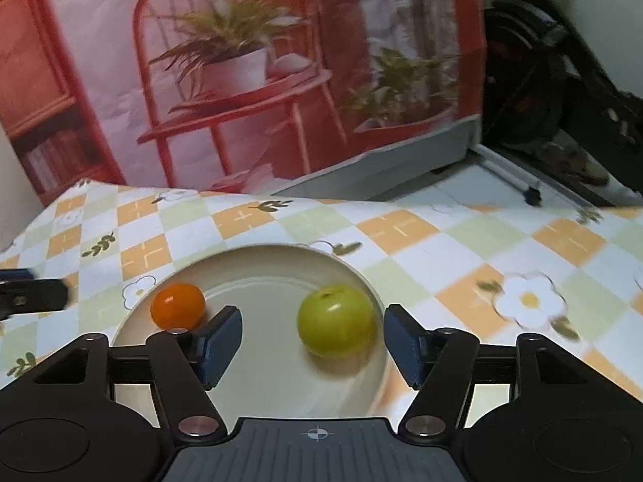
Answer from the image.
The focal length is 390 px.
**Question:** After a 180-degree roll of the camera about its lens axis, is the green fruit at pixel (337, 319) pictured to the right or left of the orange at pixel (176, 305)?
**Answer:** left

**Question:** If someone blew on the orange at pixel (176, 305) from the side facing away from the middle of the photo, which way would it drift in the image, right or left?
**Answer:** right

